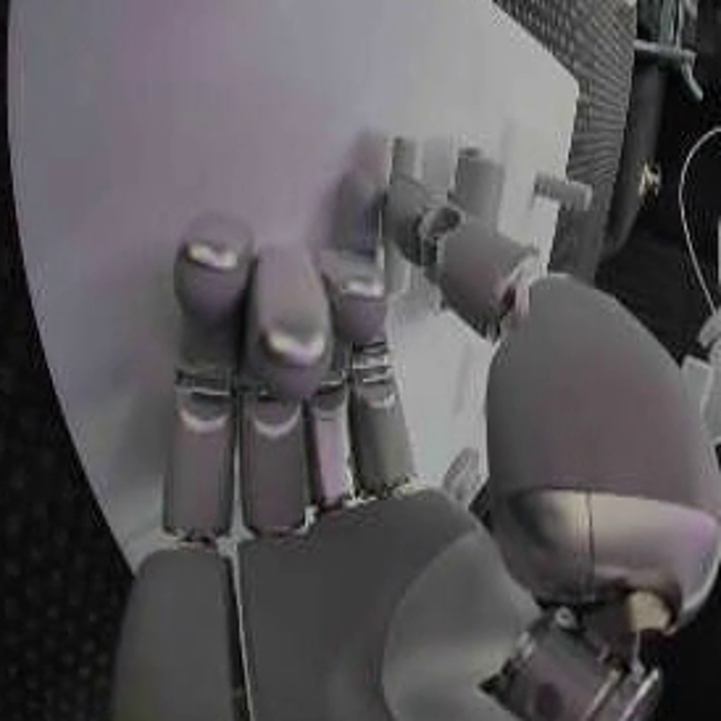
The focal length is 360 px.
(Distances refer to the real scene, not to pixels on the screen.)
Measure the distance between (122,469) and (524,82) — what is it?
26.6 centimetres

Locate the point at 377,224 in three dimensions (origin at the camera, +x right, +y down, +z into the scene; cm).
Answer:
(0.7, -4.5, 14.4)

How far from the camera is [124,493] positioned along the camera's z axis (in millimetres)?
108

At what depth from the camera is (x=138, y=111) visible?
73 mm

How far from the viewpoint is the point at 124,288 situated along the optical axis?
8.8cm

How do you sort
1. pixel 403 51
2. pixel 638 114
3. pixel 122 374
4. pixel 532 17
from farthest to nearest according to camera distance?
pixel 638 114, pixel 532 17, pixel 403 51, pixel 122 374

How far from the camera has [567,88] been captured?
0.236 meters

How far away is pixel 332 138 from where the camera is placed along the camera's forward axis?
0.114 metres

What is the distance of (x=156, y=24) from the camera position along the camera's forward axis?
0.066 metres

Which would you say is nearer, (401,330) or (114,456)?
(114,456)

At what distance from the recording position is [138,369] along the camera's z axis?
9.9 cm

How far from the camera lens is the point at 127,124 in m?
0.073

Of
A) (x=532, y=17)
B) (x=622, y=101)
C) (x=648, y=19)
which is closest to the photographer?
(x=532, y=17)

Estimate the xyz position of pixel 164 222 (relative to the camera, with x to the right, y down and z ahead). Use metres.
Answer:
(-0.056, -0.029, 0.089)

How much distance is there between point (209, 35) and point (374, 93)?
0.065 metres

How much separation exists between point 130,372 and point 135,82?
65 mm

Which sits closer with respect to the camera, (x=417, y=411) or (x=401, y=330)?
(x=401, y=330)

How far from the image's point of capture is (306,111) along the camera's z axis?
104 millimetres

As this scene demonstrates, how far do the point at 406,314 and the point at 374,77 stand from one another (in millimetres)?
93

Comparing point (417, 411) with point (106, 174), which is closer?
point (106, 174)

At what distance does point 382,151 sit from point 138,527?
149 mm

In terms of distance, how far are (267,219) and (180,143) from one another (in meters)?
0.035

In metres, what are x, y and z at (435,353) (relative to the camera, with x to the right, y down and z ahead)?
(0.046, -0.003, 0.214)
